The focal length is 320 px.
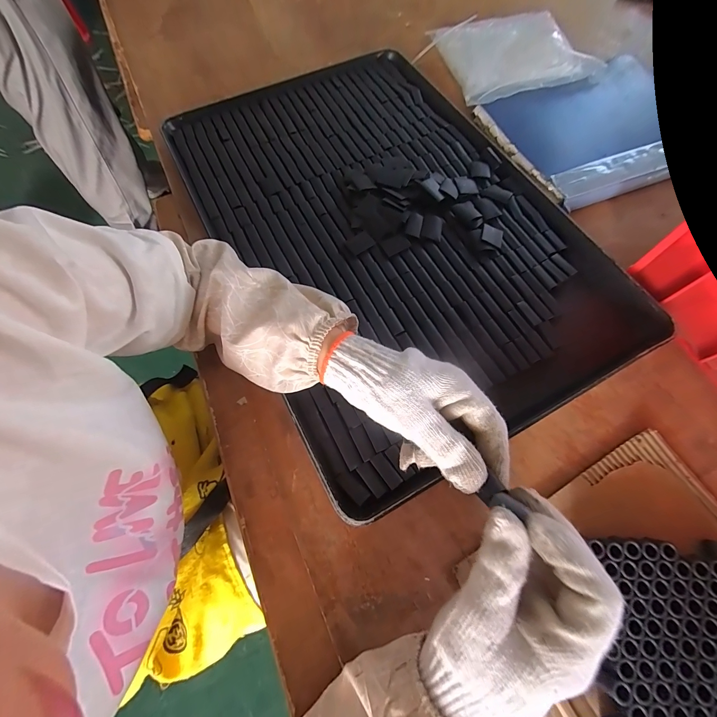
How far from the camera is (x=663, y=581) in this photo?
9.87 inches

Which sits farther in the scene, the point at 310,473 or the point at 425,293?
the point at 425,293

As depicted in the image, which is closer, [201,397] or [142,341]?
[142,341]

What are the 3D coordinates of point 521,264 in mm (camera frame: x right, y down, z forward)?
(192, -111, 374)

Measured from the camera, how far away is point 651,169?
420mm

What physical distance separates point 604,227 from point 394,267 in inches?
11.38

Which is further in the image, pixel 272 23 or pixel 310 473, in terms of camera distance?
pixel 272 23

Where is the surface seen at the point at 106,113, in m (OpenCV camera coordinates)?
(-0.611, -0.595, 0.770)

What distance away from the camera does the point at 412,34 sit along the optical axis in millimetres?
606

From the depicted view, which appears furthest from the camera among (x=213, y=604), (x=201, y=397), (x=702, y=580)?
(x=201, y=397)

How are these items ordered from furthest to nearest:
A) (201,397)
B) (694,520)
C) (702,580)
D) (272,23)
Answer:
(272,23) → (201,397) → (694,520) → (702,580)

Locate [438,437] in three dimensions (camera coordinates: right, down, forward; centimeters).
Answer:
(5.4, 5.3, 21.3)

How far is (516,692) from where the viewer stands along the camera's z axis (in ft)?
0.526

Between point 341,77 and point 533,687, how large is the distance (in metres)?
0.719

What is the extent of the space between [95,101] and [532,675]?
46.53 inches

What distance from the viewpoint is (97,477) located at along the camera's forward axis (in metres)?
0.202

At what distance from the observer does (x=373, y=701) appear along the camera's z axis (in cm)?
19.1

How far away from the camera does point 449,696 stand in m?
0.174

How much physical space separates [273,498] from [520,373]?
27.7cm

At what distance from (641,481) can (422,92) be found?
59.2 centimetres

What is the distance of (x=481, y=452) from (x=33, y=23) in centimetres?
105.7

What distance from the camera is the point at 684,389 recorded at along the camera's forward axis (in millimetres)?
330

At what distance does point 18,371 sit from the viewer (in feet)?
0.544
